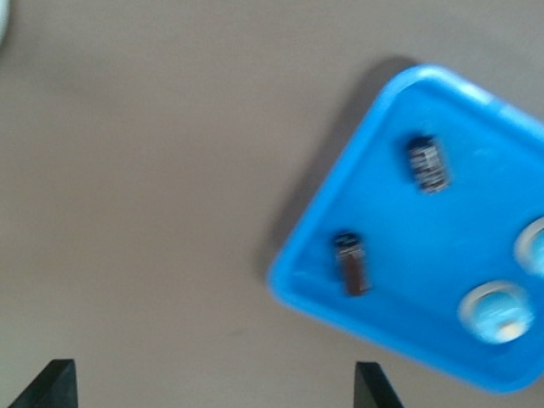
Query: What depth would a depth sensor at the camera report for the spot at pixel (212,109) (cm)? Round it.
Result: 43 cm
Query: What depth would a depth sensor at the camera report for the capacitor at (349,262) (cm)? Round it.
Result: 47 cm
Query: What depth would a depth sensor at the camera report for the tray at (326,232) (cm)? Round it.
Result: 48 cm
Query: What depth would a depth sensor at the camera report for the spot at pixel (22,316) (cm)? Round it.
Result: 51 cm
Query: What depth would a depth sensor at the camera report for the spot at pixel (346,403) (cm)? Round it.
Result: 59 cm
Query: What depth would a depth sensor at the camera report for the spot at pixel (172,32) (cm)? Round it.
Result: 40 cm
